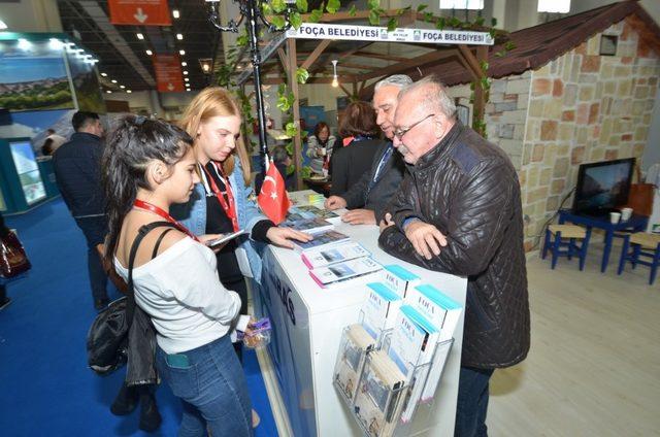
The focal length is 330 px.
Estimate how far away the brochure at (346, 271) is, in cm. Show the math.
Edge pixels: (312, 279), (378, 262)
Physical span ≈ 24.2 cm
Span in the image = sqrt((378 - 312)^2 + (279 - 262)^2) = 68 px
Distance = focal length * physical span / span in the image = 330 * 24.2 / 68 = 117.4 cm
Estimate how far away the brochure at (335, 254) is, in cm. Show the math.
Edge pixels: (302, 261), (362, 246)
Physical span ≈ 24.9 cm
Span in the image = sqrt((362 - 302)^2 + (261 - 246)^2) = 62 px
Distance = focal length * physical span / span in the image = 330 * 24.9 / 62 = 132.5 cm
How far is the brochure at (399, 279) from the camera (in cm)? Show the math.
Edge pixels: (385, 266), (412, 289)
Physical span ≈ 10.2 cm
Span in the image = sqrt((412 - 385)^2 + (289 - 266)^2) = 35 px
Distance = focal length * physical span / span in the image = 330 * 10.2 / 35 = 96.2 cm
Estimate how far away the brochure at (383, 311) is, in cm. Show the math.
Edge pixels: (389, 287), (372, 337)
Physical span ≈ 14.7 cm
Span in the image = sqrt((389 - 372)^2 + (337 - 287)^2) = 53 px
Distance = focal length * physical span / span in the image = 330 * 14.7 / 53 = 91.5 cm
